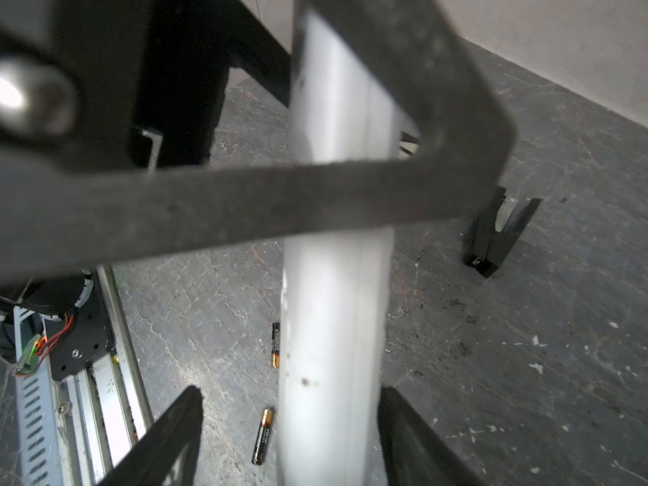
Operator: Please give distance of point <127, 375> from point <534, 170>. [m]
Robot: roughly 0.565 metres
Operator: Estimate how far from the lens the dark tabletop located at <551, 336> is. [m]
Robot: roughly 0.303 metres
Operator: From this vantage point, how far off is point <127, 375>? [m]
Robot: roughly 0.288 metres
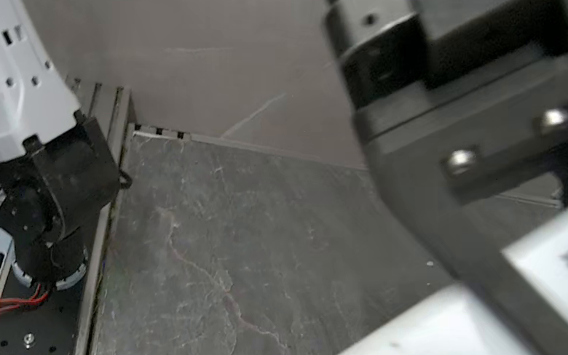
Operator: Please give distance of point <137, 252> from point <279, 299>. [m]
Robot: roughly 0.156 metres
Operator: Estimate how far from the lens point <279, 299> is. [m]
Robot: roughly 0.507 metres
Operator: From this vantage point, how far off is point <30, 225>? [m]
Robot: roughly 0.351 metres
